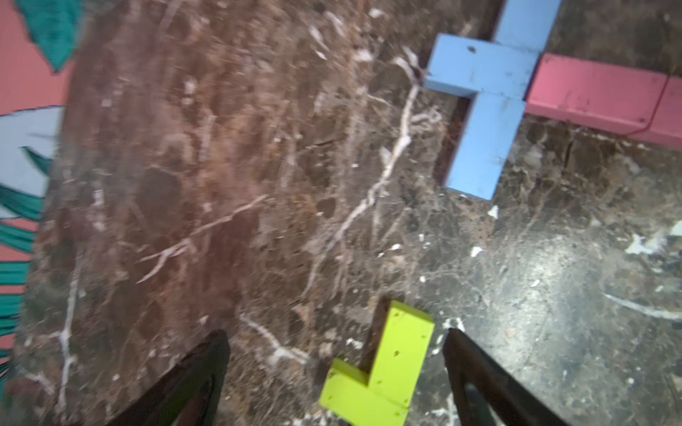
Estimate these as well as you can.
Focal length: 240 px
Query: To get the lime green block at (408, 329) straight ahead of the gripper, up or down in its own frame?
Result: To aim directly at the lime green block at (408, 329), the end effector must shift, in its own frame, down.
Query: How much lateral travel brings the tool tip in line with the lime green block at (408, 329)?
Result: Laterally, the lime green block at (408, 329) lies away from the gripper tips by 5 centimetres right.
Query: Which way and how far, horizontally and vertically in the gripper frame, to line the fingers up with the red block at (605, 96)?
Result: In the gripper's frame, pointing the fingers straight at the red block at (605, 96) calls for a shift of 16 centimetres right and 8 centimetres up.
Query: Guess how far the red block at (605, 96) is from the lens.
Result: From the viewpoint of this photo, the red block at (605, 96) is 14 centimetres away.
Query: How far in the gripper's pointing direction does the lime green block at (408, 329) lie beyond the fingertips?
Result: Ignoring sideways offset, the lime green block at (408, 329) is ahead of the fingertips along the gripper's axis by 5 centimetres.
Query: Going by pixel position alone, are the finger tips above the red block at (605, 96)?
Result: No.
